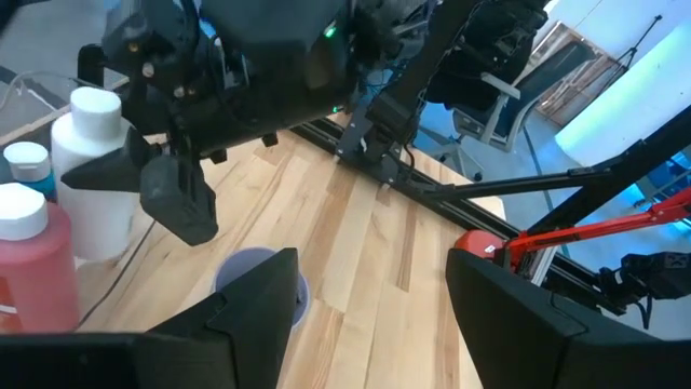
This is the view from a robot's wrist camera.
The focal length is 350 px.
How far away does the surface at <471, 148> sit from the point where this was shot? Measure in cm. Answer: 298.2 centimetres
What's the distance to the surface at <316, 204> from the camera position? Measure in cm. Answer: 54.8 centimetres
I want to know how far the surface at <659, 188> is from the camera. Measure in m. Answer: 3.649 metres
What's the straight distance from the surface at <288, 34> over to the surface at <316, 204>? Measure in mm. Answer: 397 millimetres
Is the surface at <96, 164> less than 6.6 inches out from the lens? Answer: no
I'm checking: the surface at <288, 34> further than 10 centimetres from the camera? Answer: yes
